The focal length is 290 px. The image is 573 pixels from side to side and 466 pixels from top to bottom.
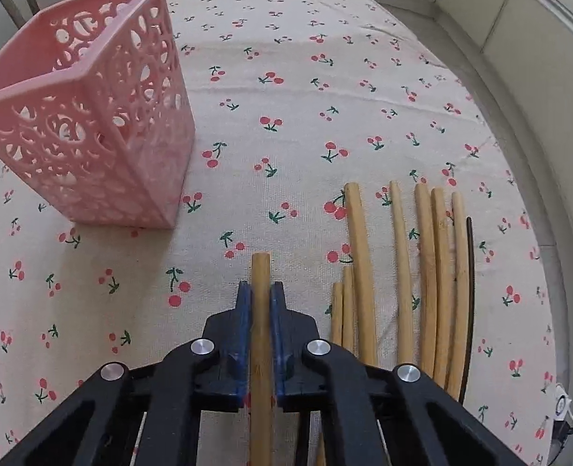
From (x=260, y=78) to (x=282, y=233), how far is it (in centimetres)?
12.3

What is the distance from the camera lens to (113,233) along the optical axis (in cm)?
13.9

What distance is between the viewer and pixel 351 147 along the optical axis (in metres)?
0.175

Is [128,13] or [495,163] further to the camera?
[495,163]

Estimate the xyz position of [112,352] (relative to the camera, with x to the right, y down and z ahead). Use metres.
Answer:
(-0.084, 0.060, 0.115)

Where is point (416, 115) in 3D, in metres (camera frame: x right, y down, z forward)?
(0.102, -0.088, 0.195)

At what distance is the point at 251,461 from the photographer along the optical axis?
3.99 inches

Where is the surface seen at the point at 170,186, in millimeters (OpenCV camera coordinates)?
(-57, -23, 134)

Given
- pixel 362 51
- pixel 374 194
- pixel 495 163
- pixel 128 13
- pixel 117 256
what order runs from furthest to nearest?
1. pixel 362 51
2. pixel 495 163
3. pixel 374 194
4. pixel 117 256
5. pixel 128 13

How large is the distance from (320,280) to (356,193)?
0.053 m

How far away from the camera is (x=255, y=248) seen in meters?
0.144

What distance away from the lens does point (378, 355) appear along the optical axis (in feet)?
0.419

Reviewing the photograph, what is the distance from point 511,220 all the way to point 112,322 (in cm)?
26.4

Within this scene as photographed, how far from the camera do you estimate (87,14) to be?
80mm

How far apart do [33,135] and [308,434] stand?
6.61 inches

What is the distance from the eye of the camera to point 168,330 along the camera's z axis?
4.88 inches

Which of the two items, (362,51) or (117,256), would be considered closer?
(117,256)

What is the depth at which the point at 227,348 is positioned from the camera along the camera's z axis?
82mm

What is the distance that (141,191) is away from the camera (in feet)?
0.352

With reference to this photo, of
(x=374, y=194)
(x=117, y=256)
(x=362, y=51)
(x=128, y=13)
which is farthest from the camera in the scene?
(x=362, y=51)

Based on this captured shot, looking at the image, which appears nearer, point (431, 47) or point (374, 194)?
point (374, 194)

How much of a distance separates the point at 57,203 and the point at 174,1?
0.286 m
